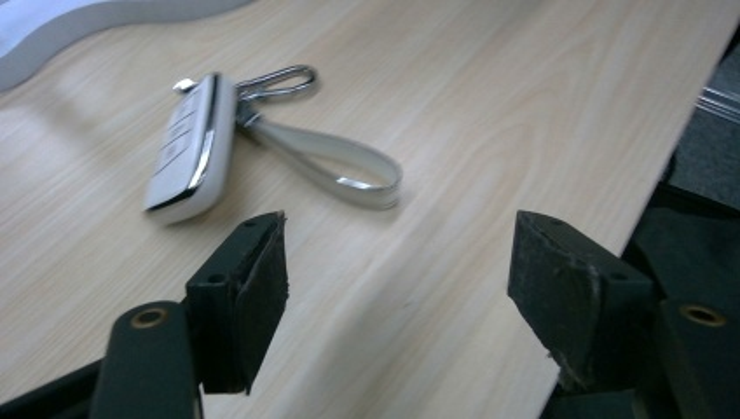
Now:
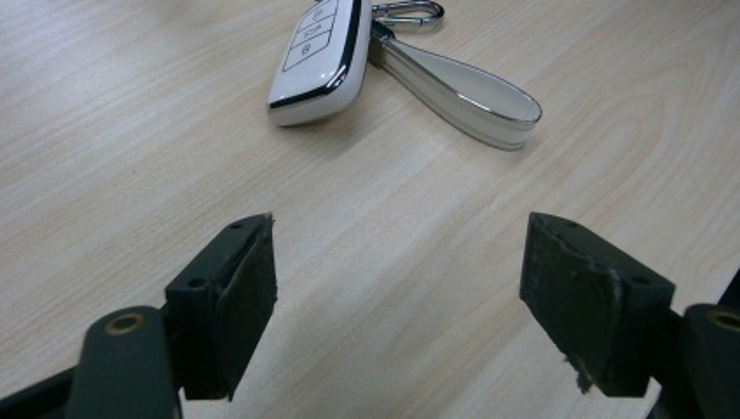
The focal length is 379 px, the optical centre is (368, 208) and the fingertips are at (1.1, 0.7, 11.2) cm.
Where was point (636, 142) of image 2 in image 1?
[506, 178]
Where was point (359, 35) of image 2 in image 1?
[217, 131]
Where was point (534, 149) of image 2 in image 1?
[408, 204]
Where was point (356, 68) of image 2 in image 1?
[216, 165]
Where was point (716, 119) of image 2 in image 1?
[579, 142]
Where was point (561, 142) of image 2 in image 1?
[434, 191]
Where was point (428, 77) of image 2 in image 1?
[294, 158]
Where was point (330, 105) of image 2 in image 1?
[198, 204]
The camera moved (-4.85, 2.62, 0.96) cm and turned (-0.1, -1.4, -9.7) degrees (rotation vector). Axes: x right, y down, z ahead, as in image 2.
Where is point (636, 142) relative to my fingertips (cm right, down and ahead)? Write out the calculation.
Match in image 1: (506, 178)
Lens distortion: small
Corrected for the turn = (506, 178) rotated by (0.1, 1.4, 9.7) degrees = (520, 202)
Parallax in x = 520 - 636 = -116 px
Pixels from centre = 520 - 368 = 152 px
Depth = (focal length * move right - pixels from centre * move ahead) / parallax = (379 * (-4.85) - 152 * 0.96) / (-116) = (-1838.15 - 145.92) / (-116) = -1984.07 / (-116) = 17.1 cm
Right of the camera: about 12.2 cm
Down from the camera: about -3.1 cm
Offset = (right, down, depth) - fingertips = (12.2, -3.1, 17.1) - (1.1, 0.7, 11.2) = (11.1, -3.8, 5.9) cm
Is that point where the fingertips would close? no
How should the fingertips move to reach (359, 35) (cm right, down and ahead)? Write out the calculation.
Match in image 1: (217, 131)
Lens distortion: small
Corrected for the turn = (217, 131) rotated by (0.1, 1.4, 9.7) degrees = (243, 108)
Parallax in x = 243 - 359 = -116 px
Pixels from centre = 243 - 368 = -125 px
Depth = (focal length * move right - pixels from centre * move ahead) / parallax = (379 * (-4.85) - (-125) * 0.96) / (-116) = (-1838.15 - (-120)) / (-116) = -1718.15 / (-116) = 14.8 cm
Right of the camera = (x - centre x) * depth / focal length = (359 - 368) * 14.8 / 379 = -0.4 cm
Down from the camera = (y - centre y) * depth / focal length = (35 - 208) * 14.8 / 379 = -6.8 cm
Offset = (right, down, depth) - fingertips = (-0.4, -6.8, 14.8) - (1.1, 0.7, 11.2) = (-1.5, -7.5, 3.6) cm
Is that point where the fingertips would close? no
